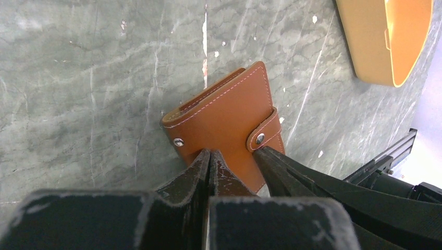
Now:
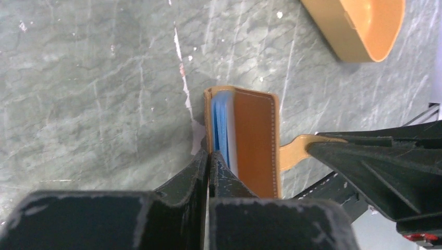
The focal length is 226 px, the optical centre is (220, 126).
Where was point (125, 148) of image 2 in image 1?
[121, 161]
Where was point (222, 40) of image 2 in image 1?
[254, 38]
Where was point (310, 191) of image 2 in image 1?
hidden
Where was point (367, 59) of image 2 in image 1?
[388, 83]
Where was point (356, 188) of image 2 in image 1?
moved
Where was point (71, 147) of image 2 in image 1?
[46, 157]
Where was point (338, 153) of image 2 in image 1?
moved
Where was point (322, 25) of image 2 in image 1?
[352, 39]
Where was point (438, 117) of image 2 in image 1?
[413, 142]
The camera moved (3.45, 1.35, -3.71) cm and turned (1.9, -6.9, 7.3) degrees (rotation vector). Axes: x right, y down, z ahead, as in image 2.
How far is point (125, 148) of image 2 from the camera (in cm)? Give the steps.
Match in image 1: (121, 161)
Lens distortion: small
With the camera's turn undone = (121, 161) rotated by (-1.9, 6.9, -7.3) degrees = (157, 177)
Shift in x = 157 - 125 = 32 px
Pixels from centre = 157 - 220 = -63 px
Depth = (focal length * move right - pixels from centre * move ahead) / shift = (226 * 3.45 - (-63) * (-3.71)) / 32 = (779.7 - 233.73) / 32 = 545.97 / 32 = 17.1 cm
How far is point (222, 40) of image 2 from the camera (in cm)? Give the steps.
Match in image 1: (254, 38)
Lens distortion: small
With the camera's turn undone = (254, 38) rotated by (-1.9, 6.9, -7.3) degrees = (271, 39)
Shift in x = 271 - 222 = 49 px
Pixels from centre = 271 - 220 = 51 px
Depth = (focal length * move right - pixels from centre * move ahead) / shift = (226 * 3.45 - 51 * (-3.71)) / 49 = (779.7 - (-189.21)) / 49 = 968.91 / 49 = 19.8 cm
